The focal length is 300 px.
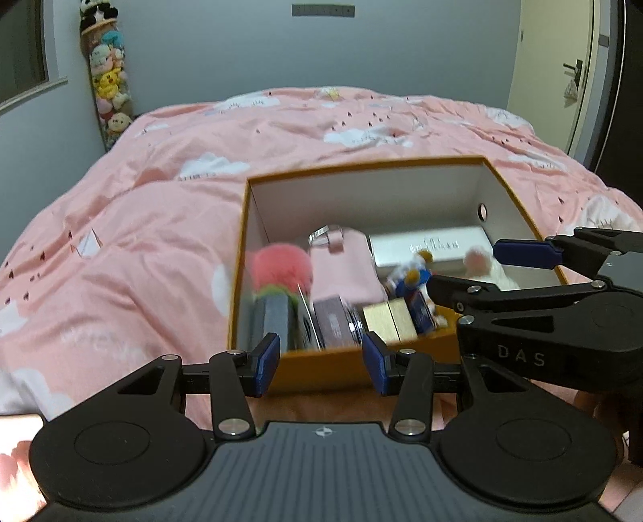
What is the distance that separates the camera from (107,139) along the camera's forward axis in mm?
1614

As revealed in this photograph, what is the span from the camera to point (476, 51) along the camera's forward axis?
5.625 feet

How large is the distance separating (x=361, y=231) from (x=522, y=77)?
2.62 meters

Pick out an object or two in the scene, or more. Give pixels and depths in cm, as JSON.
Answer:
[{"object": "gold box", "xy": [389, 321], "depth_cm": 26.8}, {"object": "pink fluffy ball", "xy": [281, 267], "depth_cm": 30.5}, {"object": "blue toy", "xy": [414, 284], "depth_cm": 28.3}, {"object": "pink cloud-print duvet", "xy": [161, 225], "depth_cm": 36.6}, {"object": "white flat case", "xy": [430, 247], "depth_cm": 35.2}, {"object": "orange-rimmed cardboard box", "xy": [361, 166], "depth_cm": 33.0}]

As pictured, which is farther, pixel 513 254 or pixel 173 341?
pixel 173 341

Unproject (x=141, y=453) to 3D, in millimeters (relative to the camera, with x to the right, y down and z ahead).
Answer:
(-38, 38, 45)

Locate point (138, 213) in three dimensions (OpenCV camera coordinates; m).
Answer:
(-0.277, -0.082, 0.384)

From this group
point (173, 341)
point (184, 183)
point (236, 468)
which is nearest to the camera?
point (236, 468)

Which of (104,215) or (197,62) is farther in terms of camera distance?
(197,62)

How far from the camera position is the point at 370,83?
188.4 centimetres

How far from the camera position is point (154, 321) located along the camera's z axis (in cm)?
24.3

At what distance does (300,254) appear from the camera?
32.1 centimetres

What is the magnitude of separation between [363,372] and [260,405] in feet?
0.36

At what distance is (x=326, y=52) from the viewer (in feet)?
5.54

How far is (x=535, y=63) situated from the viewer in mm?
1509

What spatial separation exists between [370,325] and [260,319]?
3.91 inches

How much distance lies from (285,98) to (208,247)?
3.121ft

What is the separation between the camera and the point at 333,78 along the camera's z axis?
5.984ft
